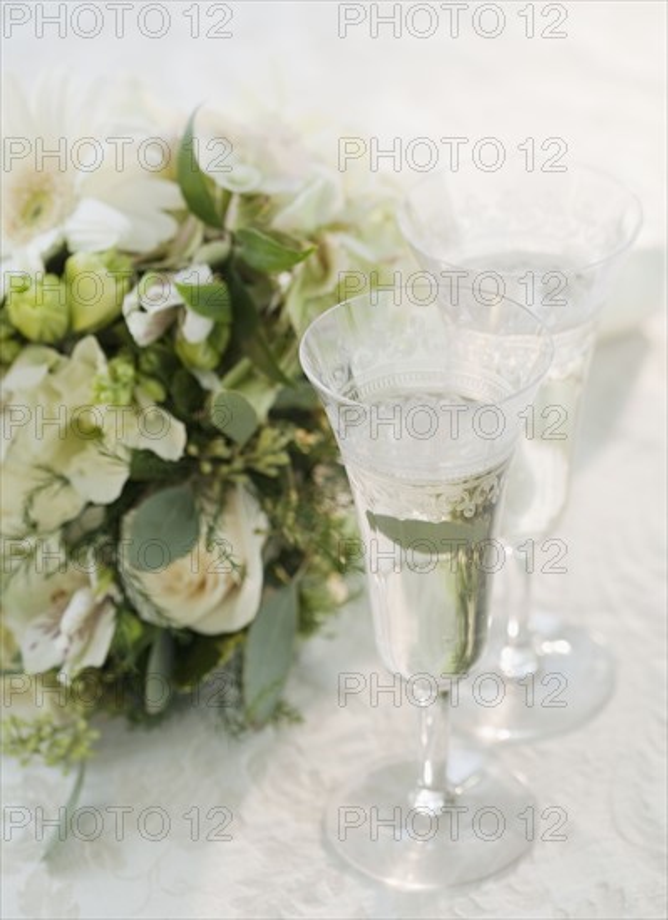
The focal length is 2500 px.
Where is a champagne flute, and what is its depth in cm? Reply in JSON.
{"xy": [426, 552], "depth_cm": 73.6}
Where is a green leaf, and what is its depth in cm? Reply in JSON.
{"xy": [270, 653], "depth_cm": 84.6}
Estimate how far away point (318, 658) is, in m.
0.90
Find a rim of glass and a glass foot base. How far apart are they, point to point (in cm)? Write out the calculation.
Rim of glass: pixel (404, 288), depth ≈ 77.4 cm
Glass foot base: pixel (432, 832), depth ≈ 83.1 cm
Offset in the image plane ≈ 17.7 cm
Depth offset = 83.1 - 77.4 = 5.7 cm
Straight-line distance = √(offset in the image plane² + depth offset²) = √(17.7² + 5.7²) = 18.6 cm
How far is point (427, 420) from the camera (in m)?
0.74
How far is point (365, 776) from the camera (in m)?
0.85
